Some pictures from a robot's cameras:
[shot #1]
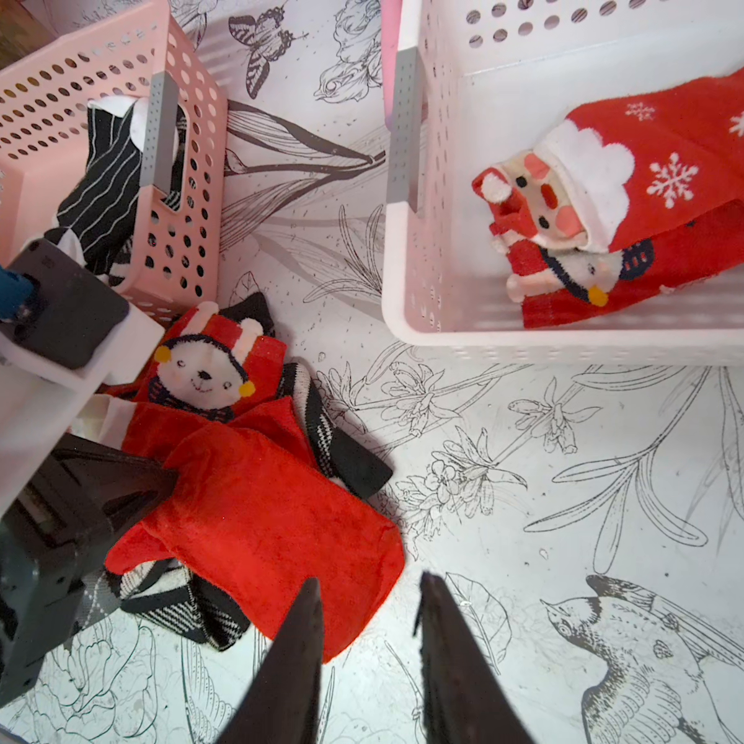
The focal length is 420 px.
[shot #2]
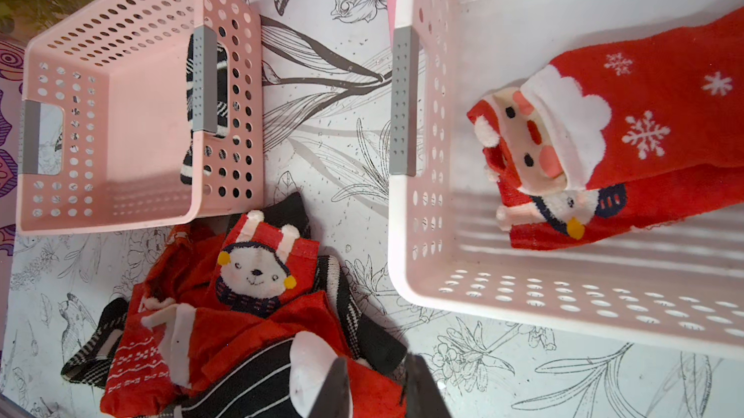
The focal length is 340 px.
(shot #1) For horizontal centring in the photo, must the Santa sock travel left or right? right
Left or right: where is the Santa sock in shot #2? right
